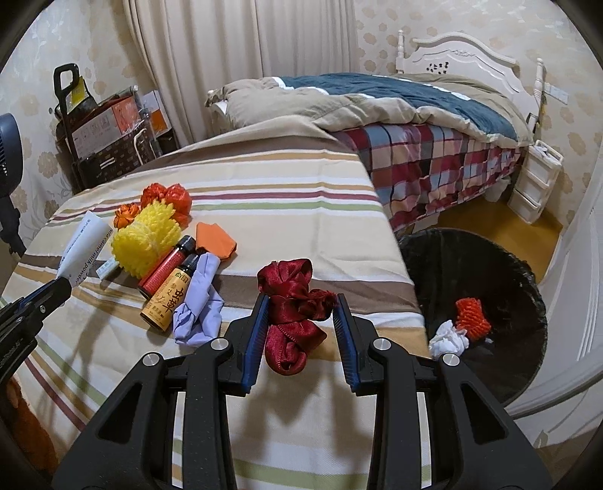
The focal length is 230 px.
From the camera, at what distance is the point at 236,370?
67 mm

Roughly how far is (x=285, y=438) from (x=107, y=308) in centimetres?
20.1

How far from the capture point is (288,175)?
300 mm

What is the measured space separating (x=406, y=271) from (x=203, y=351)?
164 millimetres

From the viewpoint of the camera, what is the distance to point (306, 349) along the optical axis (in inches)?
4.08

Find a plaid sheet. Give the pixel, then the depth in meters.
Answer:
[433, 158], 0.631 meters

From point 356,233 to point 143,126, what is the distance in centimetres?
154.4

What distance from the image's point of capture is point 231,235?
8.80 inches

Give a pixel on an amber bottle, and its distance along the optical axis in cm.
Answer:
(169, 297), 15.2 cm

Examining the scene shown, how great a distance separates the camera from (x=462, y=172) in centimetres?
75.5

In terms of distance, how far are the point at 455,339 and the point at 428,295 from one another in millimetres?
86

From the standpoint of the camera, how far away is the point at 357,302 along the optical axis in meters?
0.160

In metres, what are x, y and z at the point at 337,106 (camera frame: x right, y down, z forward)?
(0.079, -0.304, 0.448)

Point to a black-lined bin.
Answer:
[475,286]

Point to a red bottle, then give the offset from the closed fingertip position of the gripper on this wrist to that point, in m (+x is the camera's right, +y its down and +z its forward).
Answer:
(166, 264), offset (-0.119, -0.019, 0.048)

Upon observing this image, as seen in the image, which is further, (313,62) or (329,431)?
(313,62)

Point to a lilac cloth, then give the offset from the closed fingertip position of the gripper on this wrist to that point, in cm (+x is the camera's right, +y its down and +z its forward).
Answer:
(199, 301), offset (-7.3, 0.4, 1.9)

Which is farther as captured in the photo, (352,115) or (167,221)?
(352,115)

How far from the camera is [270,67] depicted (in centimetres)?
154.9

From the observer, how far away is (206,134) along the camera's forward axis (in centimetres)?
175.1

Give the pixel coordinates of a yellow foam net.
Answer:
(147, 241)

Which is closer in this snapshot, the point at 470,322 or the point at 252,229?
the point at 252,229

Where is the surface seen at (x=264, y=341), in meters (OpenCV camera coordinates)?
(-0.017, 0.044, 0.097)
